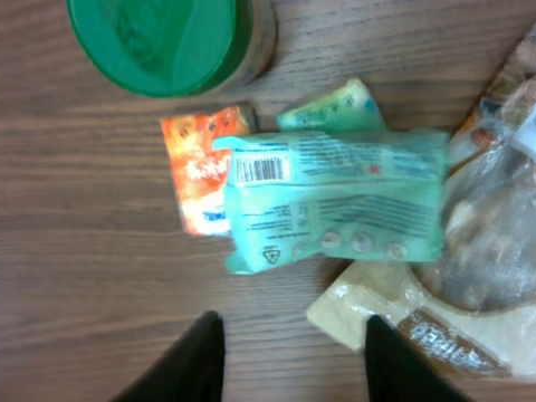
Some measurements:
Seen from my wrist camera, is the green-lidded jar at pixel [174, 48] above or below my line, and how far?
The end-effector-frame vertical offset from the gripper line to the green-lidded jar at pixel [174, 48] comes out to 2.6 inches up.

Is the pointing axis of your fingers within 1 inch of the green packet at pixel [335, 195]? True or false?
true

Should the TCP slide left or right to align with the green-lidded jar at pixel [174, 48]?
To line up with the green-lidded jar at pixel [174, 48], the gripper must shift left.

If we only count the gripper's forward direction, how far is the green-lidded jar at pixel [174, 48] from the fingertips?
Along the gripper's pointing direction, the green-lidded jar at pixel [174, 48] lies ahead of the fingertips by 3.0 inches.

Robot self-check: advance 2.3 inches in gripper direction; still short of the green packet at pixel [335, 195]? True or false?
true

